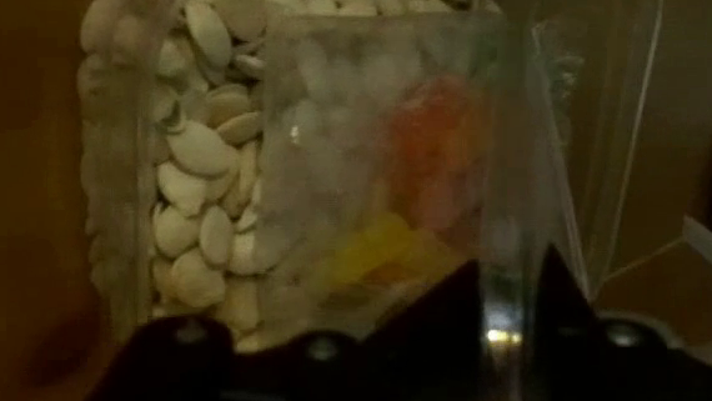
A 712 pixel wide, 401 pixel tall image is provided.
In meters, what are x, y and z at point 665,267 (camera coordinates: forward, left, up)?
(0.484, -0.161, -0.035)

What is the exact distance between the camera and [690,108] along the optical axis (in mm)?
449

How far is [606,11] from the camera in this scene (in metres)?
0.29

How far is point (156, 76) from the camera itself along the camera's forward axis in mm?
207

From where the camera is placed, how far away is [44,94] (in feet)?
0.79

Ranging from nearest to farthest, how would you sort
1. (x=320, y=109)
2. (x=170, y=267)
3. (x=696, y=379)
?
1. (x=696, y=379)
2. (x=170, y=267)
3. (x=320, y=109)

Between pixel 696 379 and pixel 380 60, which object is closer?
pixel 696 379

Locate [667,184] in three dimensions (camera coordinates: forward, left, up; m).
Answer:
(0.458, -0.154, 0.008)

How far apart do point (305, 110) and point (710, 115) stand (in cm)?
29.5

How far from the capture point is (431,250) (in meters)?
0.27

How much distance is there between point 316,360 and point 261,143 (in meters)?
0.12

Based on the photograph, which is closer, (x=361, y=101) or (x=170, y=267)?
(x=170, y=267)

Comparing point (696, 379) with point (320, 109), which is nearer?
point (696, 379)

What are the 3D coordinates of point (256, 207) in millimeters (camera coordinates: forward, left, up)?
(231, 25, -2)

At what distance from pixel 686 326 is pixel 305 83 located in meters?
0.36

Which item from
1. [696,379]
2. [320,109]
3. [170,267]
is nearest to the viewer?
[696,379]

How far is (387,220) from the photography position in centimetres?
26.1

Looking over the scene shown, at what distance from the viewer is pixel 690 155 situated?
1.520ft

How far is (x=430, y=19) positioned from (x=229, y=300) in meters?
0.10

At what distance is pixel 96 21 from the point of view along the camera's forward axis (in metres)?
0.24

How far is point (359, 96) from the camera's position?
0.812ft

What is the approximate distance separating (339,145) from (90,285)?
0.09 metres

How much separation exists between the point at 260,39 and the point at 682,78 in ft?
0.90
